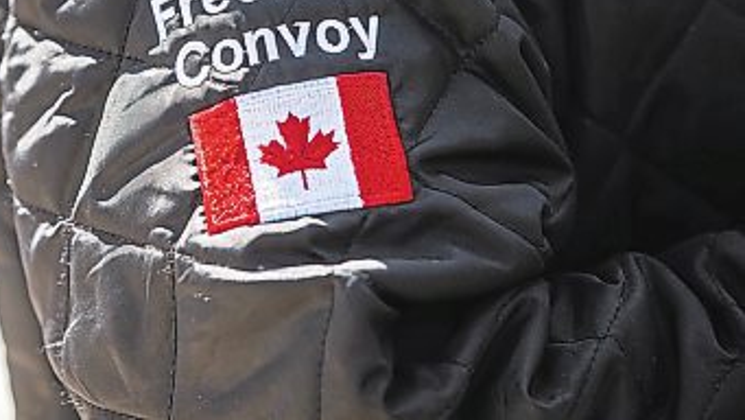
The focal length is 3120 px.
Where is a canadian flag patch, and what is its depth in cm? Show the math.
Pixel: (300, 152)
Endpoints: (199, 169), (398, 134)
Size in the image = √((398 - 199)² + (169 - 134)²) = 202 px
True size ≈ 6.7 cm
Distance = focal length × true size / size in the image = 3120 × 6.7 / 202 = 103.5 cm
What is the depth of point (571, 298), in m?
1.06
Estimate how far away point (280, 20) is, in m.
1.04
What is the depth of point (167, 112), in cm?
104.5
